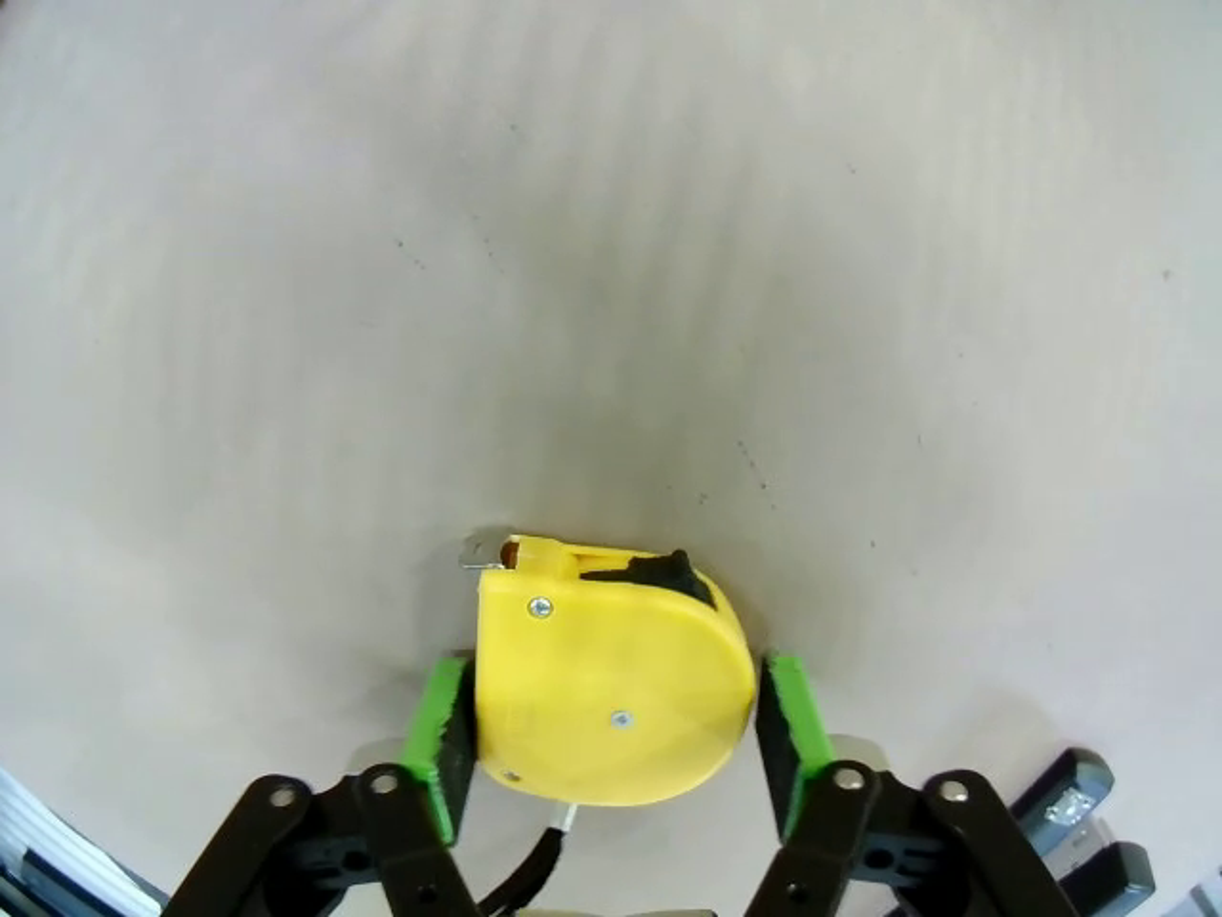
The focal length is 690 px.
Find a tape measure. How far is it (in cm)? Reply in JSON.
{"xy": [611, 694], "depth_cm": 12.3}
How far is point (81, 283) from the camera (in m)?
0.117
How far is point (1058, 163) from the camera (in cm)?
11.5
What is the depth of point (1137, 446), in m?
0.140
